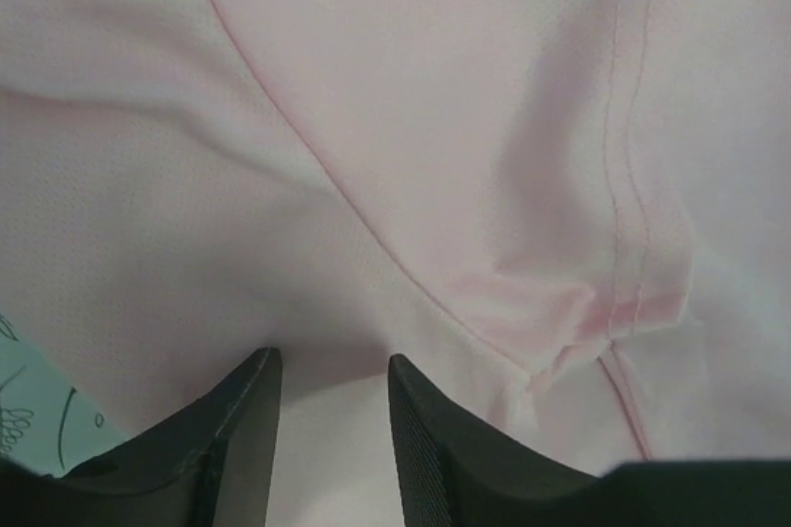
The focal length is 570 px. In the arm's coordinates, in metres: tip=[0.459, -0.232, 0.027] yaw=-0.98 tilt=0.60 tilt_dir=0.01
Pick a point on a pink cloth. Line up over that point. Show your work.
Pink cloth: pixel (512, 165)
Going straight down, the gripper lands at: (319, 350)
Error right in the picture ≈ 0.058 m
Error up in the picture ≈ 0.047 m
Picture right, in the arm's axes = (cos(yaw), sin(yaw)) = (cos(-0.98), sin(-0.98)) = (0.557, -0.830)
Picture up, in the arm's axes = (-sin(yaw), cos(yaw)) = (0.830, 0.557)
Move = error right × picture right + error up × picture up = 0.058 × (0.557, -0.830) + 0.047 × (0.830, 0.557) = (0.071, -0.022) m
Target = tip + move = (0.459, -0.232) + (0.071, -0.022) = (0.530, -0.254) m
Length of the move = √(0.071² + (-0.022)²) = 0.074 m
Lined up already (within 0.02 m)? 0.074 ≥ 0.02, so no
